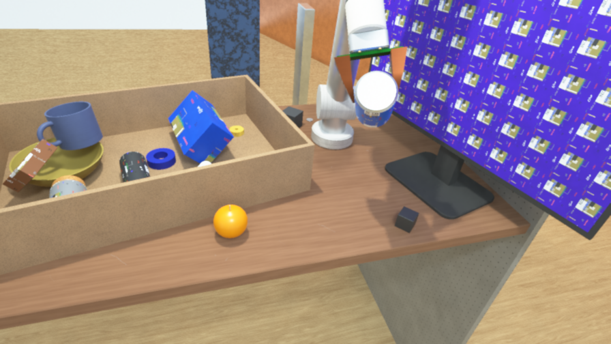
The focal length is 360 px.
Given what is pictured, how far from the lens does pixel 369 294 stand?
63.72 inches

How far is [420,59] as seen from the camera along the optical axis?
80.9 cm

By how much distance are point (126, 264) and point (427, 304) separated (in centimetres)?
96.1

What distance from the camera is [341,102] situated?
890mm

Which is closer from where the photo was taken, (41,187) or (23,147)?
(41,187)

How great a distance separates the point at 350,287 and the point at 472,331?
0.693 metres

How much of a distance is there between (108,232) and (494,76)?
0.756 metres

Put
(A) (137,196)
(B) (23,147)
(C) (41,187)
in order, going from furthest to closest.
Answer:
(B) (23,147), (C) (41,187), (A) (137,196)

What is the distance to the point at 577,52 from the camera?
54.8 centimetres

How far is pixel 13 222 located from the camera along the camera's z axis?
0.538 metres

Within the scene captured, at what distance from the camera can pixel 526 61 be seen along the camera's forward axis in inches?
24.18

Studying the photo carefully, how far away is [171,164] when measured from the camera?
83.3 centimetres

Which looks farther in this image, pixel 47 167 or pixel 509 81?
pixel 47 167

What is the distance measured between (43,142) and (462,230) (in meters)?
0.839

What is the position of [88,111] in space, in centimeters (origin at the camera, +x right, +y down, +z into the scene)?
(-46.2, -12.8, 75.9)

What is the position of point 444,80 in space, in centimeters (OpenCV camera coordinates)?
(29.8, -19.6, 76.8)

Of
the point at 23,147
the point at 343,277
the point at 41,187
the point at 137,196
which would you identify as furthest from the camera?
the point at 343,277

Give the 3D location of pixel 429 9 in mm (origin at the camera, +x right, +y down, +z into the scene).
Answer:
(263, -342, 755)

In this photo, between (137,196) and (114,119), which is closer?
(137,196)

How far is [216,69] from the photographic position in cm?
276.0

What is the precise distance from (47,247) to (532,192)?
85.2cm

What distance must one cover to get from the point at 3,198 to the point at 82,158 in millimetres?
164

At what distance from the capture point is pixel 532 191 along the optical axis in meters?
0.661
